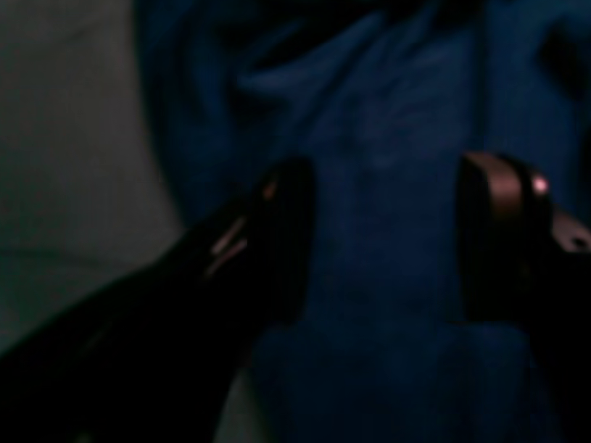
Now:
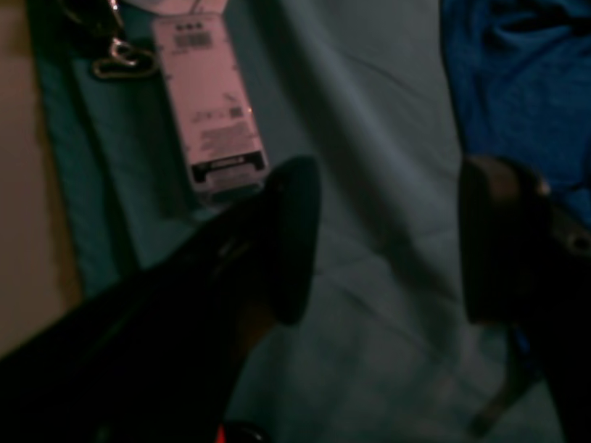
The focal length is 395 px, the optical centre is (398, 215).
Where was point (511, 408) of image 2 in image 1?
out of view
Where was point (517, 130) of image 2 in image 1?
[327, 250]
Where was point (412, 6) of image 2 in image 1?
[80, 96]
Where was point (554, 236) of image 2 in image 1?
on the gripper
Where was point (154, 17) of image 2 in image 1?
out of view
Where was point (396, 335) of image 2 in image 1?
out of view
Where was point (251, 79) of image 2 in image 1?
out of view
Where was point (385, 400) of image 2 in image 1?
out of view
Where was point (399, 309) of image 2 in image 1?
out of view
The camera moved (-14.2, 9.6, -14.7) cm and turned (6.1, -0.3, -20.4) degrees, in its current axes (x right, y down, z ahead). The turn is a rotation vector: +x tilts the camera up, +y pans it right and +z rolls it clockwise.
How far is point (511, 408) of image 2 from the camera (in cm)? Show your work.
Same point in image 1: out of view, so can't triangulate
Depth by eye ~ 26.4 cm
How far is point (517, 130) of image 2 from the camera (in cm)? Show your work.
Same point in image 1: (327, 250)
Lens distortion: small
With the camera's turn undone = (327, 250) rotated by (-6.1, 0.3, 20.4) degrees = (313, 265)
Parallax in x = 313 - 517 = -204 px
Pixels from centre = 313 - 398 = -85 px
Depth = (focal length * move right - pixels from centre * move ahead) / parallax = (395 * (-14.2) - (-85) * (-14.7)) / (-204) = (-5609 - 1249.5) / (-204) = -6858.5 / (-204) = 33.6 cm
